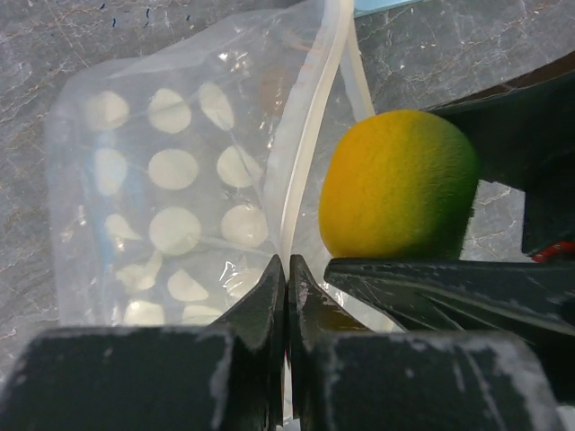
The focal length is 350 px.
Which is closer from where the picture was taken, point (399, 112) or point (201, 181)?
point (399, 112)

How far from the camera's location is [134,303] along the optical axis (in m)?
0.334

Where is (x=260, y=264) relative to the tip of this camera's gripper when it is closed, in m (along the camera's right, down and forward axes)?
(-0.030, 0.030, 0.201)

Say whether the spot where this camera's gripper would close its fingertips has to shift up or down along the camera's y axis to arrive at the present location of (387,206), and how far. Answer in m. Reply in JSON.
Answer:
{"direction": "up", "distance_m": 0.022}

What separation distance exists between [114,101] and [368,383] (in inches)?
12.90

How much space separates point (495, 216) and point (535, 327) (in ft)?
1.017

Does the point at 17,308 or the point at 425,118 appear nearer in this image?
the point at 425,118

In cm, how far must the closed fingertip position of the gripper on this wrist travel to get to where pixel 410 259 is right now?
5.3

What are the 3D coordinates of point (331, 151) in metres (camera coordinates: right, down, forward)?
(0.037, -0.060, 0.330)

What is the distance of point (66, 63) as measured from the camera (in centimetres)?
28.1

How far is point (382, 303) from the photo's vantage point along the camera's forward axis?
0.437 feet

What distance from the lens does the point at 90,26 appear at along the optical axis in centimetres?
27.8

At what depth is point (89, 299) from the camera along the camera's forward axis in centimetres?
32.6

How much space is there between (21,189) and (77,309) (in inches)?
4.65

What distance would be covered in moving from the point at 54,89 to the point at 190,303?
0.726 feet

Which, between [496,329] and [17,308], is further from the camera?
[17,308]

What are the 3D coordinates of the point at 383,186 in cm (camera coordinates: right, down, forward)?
(3.1, -1.0, 12.1)

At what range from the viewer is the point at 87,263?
12.60 inches

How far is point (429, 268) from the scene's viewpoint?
0.357 feet

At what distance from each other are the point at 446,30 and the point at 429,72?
39 mm

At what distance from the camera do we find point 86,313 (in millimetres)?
328

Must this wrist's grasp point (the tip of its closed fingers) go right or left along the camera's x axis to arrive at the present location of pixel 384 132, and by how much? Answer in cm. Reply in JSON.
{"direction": "right", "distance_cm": 3.6}

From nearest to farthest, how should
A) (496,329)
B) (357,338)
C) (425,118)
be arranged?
(357,338), (496,329), (425,118)

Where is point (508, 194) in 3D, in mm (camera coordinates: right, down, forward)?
(229, -22, 370)

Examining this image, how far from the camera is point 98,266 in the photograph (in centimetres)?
32.2

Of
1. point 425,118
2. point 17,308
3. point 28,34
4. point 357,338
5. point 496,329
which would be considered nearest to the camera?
point 357,338

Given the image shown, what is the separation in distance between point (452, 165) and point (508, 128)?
0.165 feet
